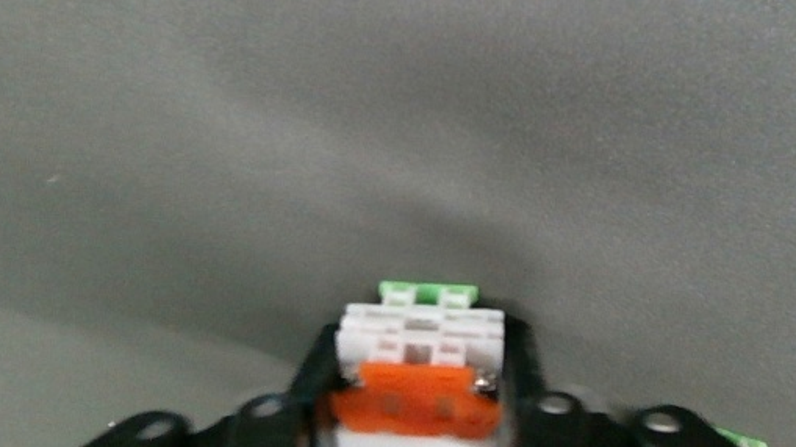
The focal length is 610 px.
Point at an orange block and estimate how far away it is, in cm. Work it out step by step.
Pixel: (405, 399)
Opposite edges: (332, 395), (497, 404)
Span in pixels = √((497 − 332)² + (404 − 395)²) = 165 px
Actual span ≈ 3.6 cm
Distance = focal length × actual span / span in pixels = 610 × 3.6 / 165 = 13.3 cm
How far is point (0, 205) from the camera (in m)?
0.149
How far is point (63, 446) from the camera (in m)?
0.186
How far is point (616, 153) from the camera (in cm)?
13.2
